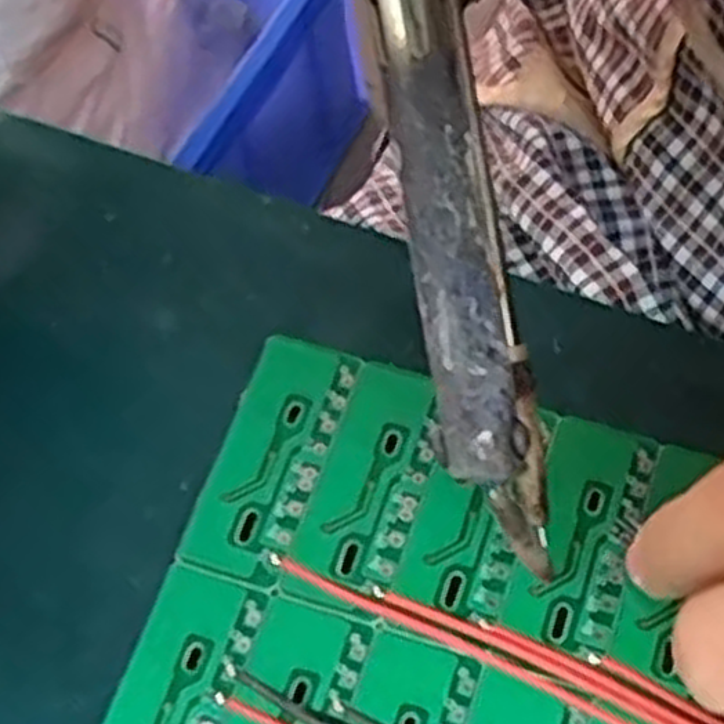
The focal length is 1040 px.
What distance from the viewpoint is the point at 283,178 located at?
3.326ft

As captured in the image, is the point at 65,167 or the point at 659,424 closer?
the point at 659,424

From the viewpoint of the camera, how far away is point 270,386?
0.681ft

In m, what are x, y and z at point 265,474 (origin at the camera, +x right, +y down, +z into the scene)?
(-0.018, 0.021, 0.200)

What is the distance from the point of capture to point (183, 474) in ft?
0.688

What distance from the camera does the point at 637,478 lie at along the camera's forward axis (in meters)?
0.189

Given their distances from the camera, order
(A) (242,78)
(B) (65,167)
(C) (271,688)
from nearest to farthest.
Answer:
(C) (271,688) → (B) (65,167) → (A) (242,78)

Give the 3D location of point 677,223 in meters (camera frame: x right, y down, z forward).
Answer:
(0.102, -0.045, 0.327)

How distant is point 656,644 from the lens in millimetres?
177

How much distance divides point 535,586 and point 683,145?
0.625 feet

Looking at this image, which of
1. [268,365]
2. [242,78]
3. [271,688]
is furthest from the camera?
[242,78]

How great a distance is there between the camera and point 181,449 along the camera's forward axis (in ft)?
0.697

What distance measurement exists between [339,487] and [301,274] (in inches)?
1.98

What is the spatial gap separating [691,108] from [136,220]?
180 mm

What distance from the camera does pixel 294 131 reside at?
3.294 feet

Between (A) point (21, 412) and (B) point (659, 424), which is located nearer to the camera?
(B) point (659, 424)

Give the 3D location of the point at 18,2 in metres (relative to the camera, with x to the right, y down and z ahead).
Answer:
(-0.215, -0.228, 0.699)

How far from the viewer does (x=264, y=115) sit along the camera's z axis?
3.101 ft

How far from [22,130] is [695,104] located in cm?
19.5

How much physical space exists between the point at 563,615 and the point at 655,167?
0.193 meters

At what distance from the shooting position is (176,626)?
7.50 inches

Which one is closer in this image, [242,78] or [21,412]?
[21,412]
